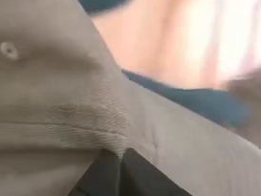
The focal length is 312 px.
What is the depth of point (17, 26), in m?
0.14
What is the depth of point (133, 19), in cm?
36.2
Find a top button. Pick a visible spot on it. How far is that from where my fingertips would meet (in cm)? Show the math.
Where the fingertips would meet: pixel (120, 161), depth: about 10.9 cm
Top button: pixel (9, 50), depth: about 14.1 cm
Ahead = object depth - fingertip depth = 14.1 - 10.9 = 3.2 cm
Right of the fingertips: about -4.7 cm
Down from the fingertips: about -4.5 cm
Straight-line distance = sqrt(ahead^2 + right^2 + down^2) = sqrt(3.2^2 + (-4.7)^2 + (-4.5)^2) = 7.3 cm
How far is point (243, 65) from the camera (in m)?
0.45
